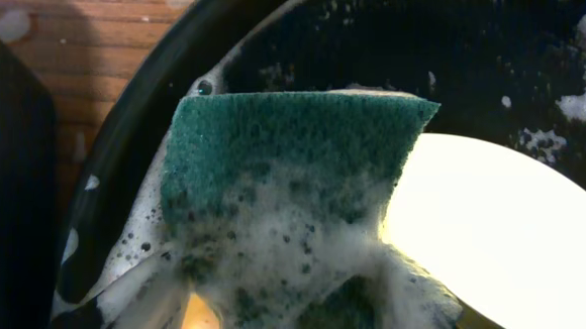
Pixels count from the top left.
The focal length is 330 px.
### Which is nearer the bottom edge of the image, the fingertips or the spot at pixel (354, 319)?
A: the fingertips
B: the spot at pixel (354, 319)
B

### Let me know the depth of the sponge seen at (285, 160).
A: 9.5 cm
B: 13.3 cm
A

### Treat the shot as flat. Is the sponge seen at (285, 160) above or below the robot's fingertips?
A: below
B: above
B

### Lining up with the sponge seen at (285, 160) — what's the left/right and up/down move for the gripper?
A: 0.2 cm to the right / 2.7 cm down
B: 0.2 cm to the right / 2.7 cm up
B

